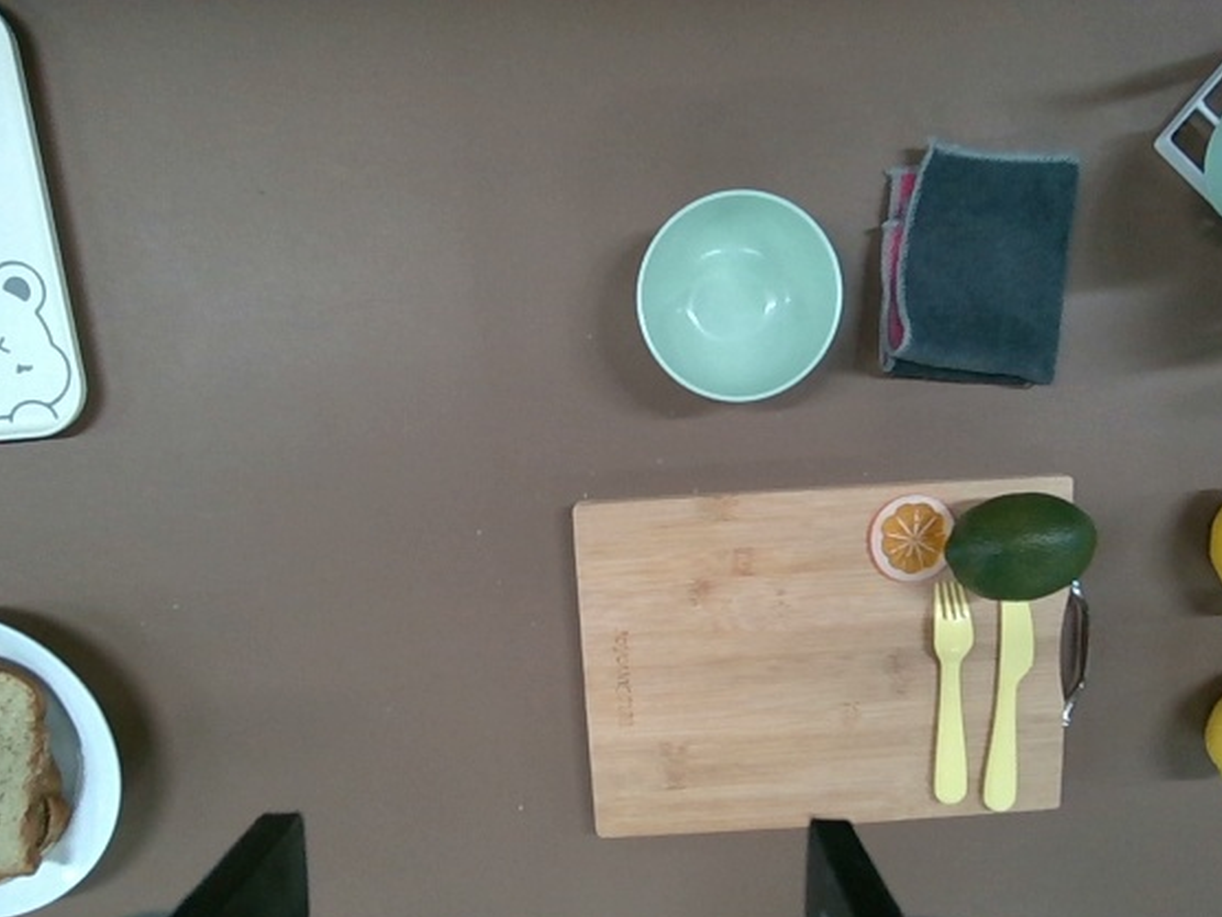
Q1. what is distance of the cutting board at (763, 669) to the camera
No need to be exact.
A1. The camera is 58 centimetres from the cutting board at (763, 669).

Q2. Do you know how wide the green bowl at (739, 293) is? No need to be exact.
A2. Around 12 centimetres, I'd say.

